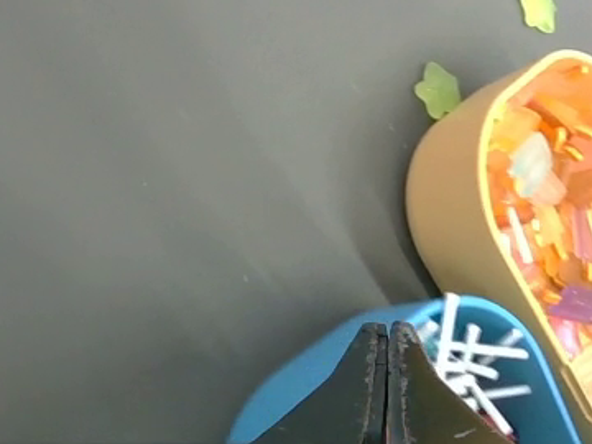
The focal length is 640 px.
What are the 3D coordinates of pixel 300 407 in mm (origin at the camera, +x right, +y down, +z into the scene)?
(1, 28, 95)

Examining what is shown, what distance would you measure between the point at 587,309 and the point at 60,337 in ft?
0.638

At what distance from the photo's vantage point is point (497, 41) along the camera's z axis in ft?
0.876

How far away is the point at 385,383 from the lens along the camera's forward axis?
0.104m

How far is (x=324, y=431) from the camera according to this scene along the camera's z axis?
8.4cm

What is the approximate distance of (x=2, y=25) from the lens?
0.170 meters

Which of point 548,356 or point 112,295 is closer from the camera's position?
point 112,295

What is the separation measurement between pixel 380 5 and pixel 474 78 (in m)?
0.050

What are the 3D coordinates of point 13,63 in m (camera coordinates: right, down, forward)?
(-0.068, -0.039, 0.169)

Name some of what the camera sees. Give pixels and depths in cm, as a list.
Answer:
- candies (589, 240): 24.7 cm

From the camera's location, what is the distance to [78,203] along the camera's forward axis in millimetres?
171

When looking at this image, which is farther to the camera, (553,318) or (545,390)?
(553,318)

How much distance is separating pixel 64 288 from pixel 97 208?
0.072ft

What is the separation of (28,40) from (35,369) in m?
0.081

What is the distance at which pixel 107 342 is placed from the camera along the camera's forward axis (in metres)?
0.168

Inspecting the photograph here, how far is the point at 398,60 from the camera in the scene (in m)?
0.236

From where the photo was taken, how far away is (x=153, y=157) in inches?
7.20

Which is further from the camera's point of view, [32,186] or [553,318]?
[553,318]
